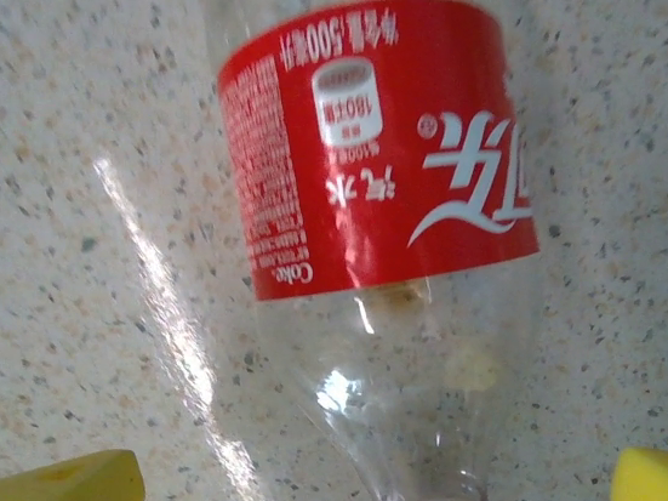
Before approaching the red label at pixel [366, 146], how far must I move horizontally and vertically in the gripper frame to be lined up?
2 millimetres left, 60 millimetres up

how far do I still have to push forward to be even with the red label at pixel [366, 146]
10 millimetres

